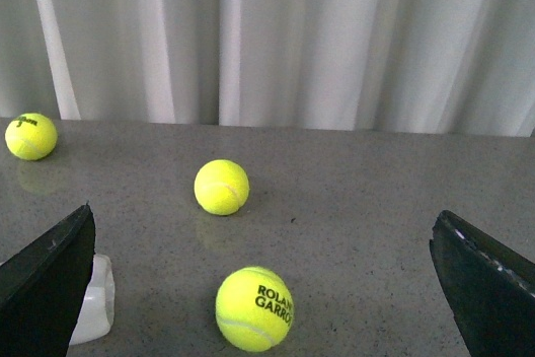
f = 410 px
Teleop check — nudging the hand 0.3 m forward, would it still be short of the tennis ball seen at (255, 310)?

no

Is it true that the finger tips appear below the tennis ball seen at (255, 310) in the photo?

no

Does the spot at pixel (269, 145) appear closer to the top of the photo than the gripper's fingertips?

yes

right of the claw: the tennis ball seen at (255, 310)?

yes

